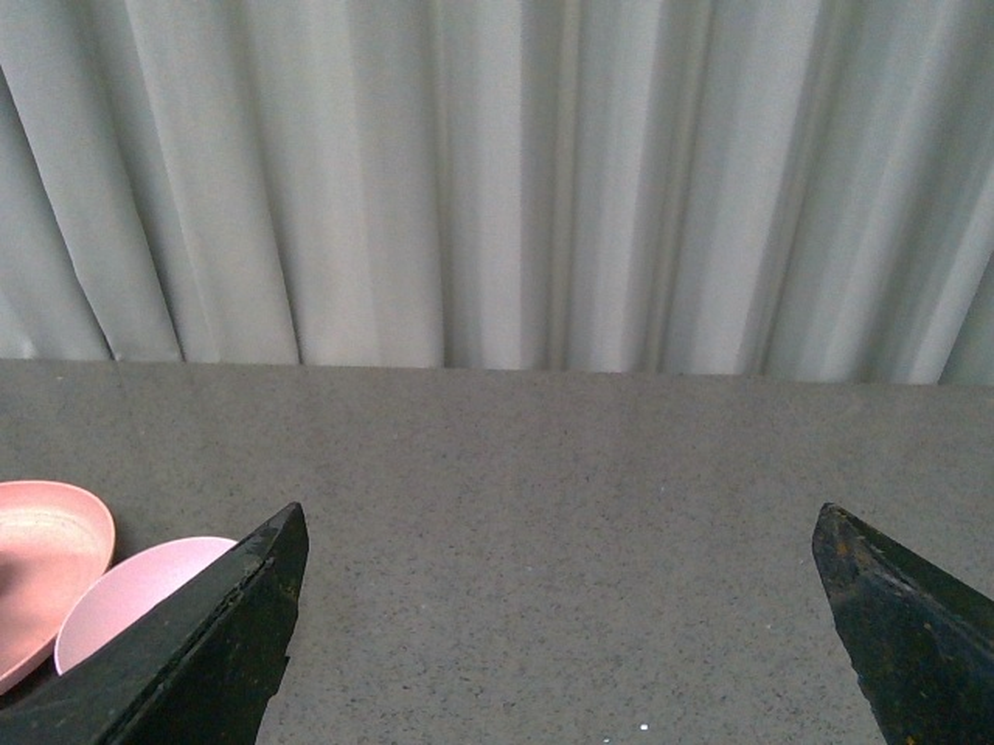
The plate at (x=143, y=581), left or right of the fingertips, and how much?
Left 9.9 in
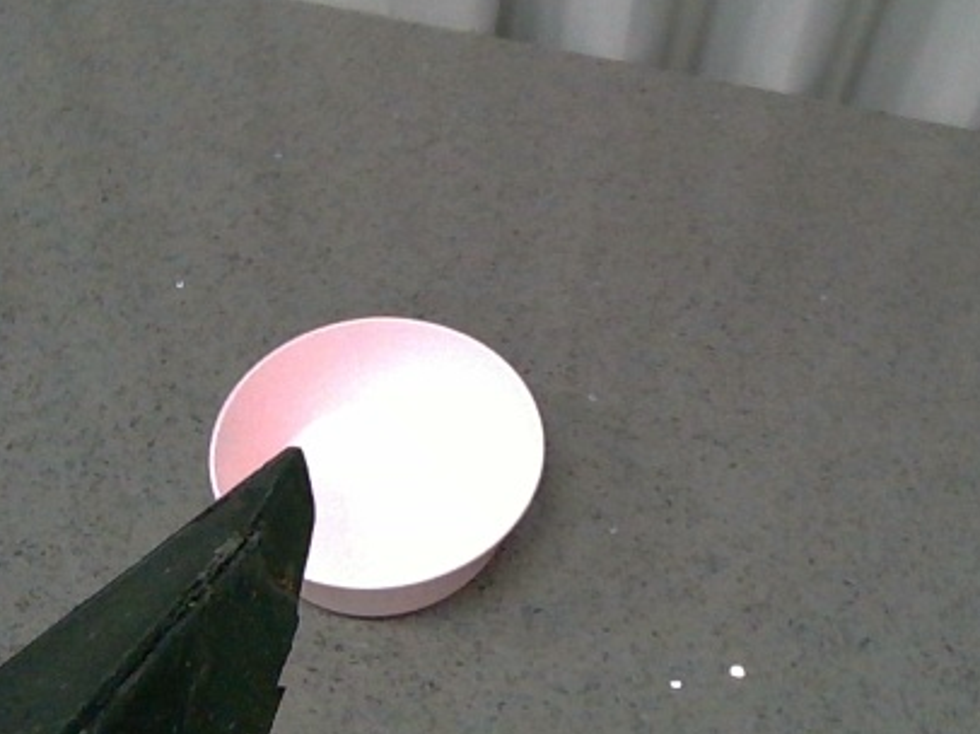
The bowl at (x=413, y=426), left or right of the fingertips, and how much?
Left 3.7 in
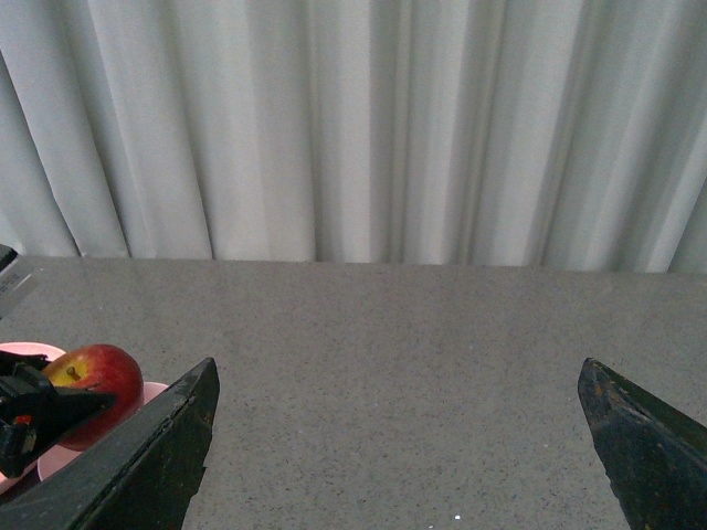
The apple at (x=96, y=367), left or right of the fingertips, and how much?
Left 8.3 in
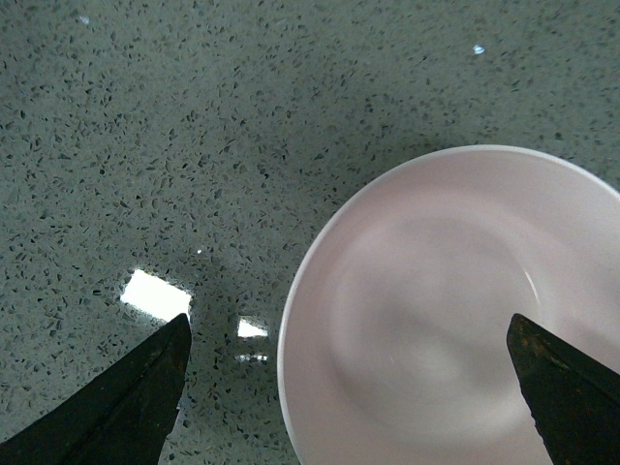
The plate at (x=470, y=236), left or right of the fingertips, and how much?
Right 2.1 in
